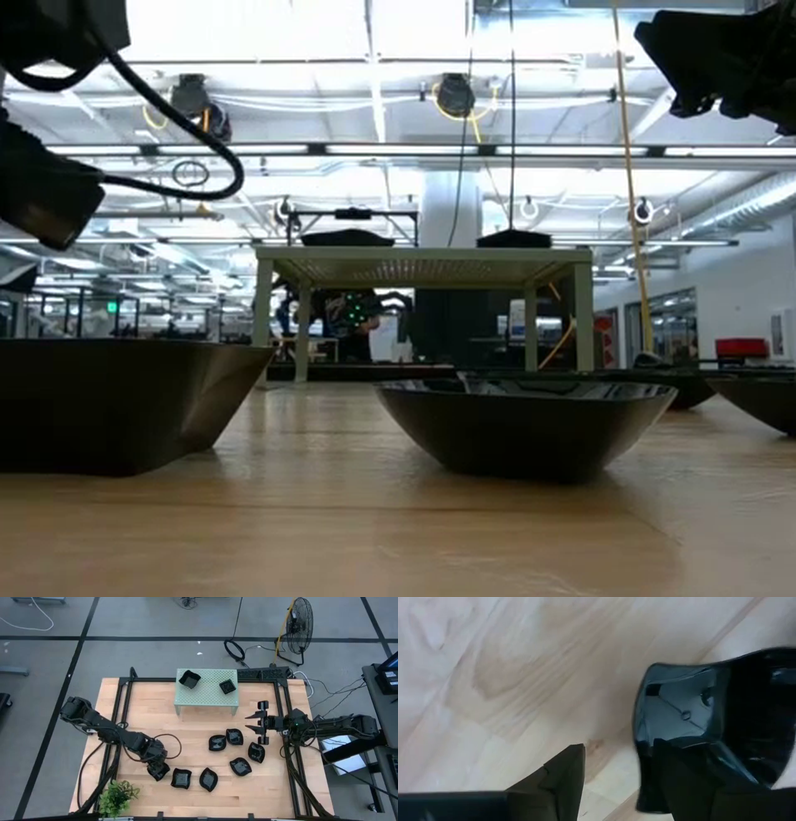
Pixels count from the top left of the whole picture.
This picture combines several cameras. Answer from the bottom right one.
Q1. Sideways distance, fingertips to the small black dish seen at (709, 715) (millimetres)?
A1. Something like 52 mm right.

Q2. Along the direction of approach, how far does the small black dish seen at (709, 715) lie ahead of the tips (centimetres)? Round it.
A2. 1 cm more.

